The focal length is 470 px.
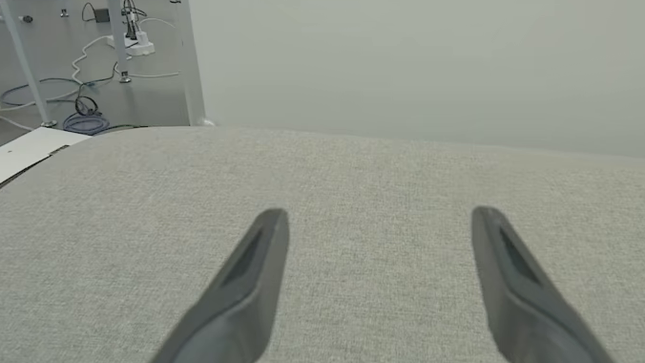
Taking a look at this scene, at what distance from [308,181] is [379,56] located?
34.5 centimetres

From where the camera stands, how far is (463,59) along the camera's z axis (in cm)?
63.6

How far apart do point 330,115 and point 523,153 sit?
35.3 centimetres

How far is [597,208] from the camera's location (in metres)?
0.341

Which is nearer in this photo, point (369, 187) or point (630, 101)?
point (369, 187)

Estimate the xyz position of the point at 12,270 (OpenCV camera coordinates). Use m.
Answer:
(-0.198, 0.057, 0.308)

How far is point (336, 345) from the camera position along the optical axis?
0.800 ft

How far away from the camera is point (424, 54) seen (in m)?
0.645

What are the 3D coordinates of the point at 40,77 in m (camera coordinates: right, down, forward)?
(-0.988, -0.365, 1.705)

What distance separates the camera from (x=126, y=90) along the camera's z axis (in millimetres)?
1611

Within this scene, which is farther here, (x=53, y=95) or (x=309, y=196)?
(x=53, y=95)

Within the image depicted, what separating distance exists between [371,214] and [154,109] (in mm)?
1285

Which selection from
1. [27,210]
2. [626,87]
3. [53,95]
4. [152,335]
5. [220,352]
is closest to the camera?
[220,352]

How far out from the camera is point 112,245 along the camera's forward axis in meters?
0.323

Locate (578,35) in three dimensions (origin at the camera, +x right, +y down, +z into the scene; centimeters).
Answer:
(33.5, -19.2, 58.5)

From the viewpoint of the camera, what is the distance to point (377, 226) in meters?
0.325

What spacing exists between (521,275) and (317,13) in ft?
2.033

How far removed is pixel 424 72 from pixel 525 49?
0.138 metres

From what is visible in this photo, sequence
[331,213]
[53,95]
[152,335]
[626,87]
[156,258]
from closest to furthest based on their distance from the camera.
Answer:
[152,335] < [156,258] < [331,213] < [626,87] < [53,95]

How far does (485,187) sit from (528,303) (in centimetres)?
30.8

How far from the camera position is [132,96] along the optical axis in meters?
1.567

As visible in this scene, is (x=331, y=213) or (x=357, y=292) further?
(x=331, y=213)

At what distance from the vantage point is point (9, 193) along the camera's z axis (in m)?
0.407
